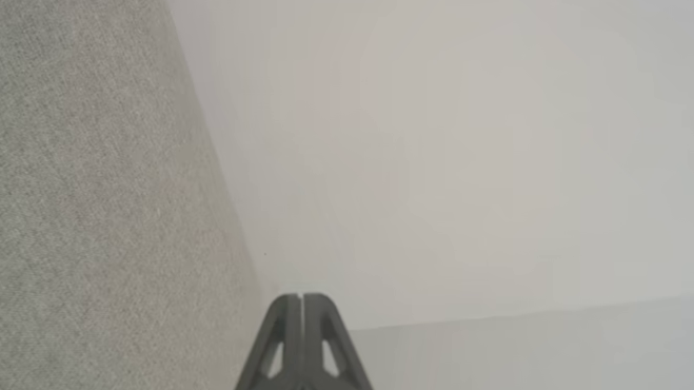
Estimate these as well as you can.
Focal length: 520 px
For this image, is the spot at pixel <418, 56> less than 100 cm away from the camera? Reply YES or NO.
YES

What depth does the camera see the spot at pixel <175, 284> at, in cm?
28.5 cm

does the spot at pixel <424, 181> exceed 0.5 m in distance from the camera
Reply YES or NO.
YES

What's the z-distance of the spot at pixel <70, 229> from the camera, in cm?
20.2 cm

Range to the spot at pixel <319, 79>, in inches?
24.0 in

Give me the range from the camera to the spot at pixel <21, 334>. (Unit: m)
0.169 m

